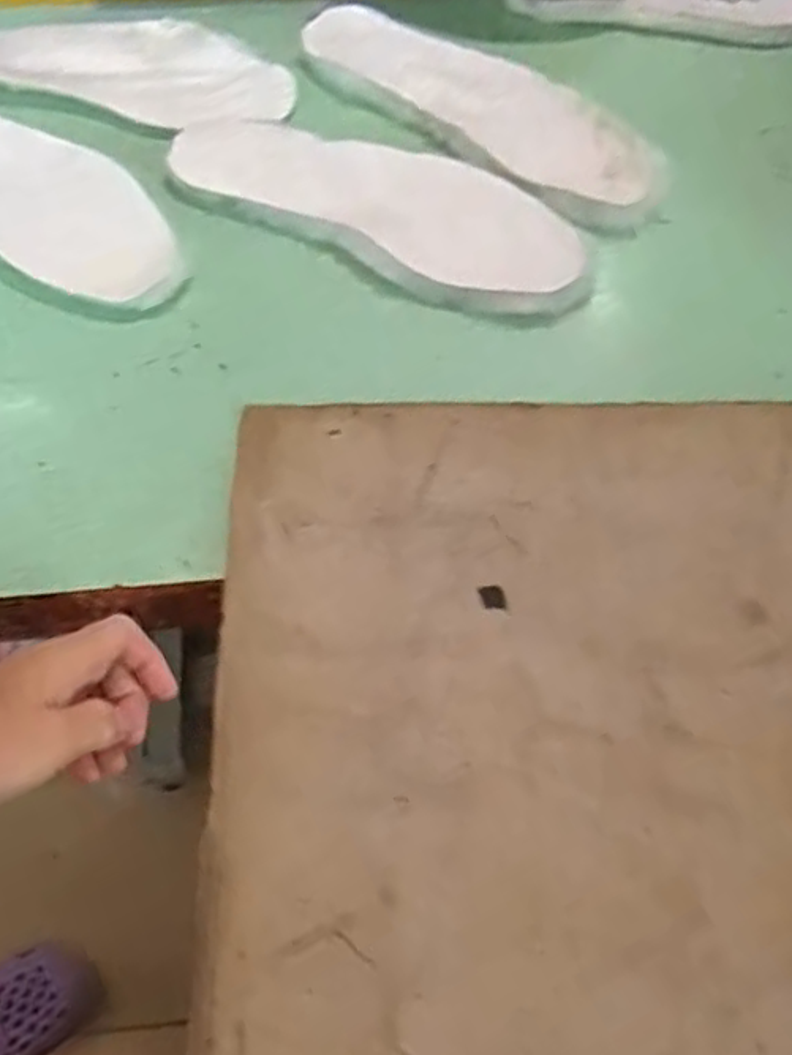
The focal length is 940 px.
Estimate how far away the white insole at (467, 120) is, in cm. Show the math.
Edges: (320, 13), (662, 201)
True size ≈ 27.7 cm
Size in pixels = √((662 - 320)² + (201 - 13)²) = 390 px
Depth = focal length × true size / size in pixels = 940 × 27.7 / 390 = 66.8 cm
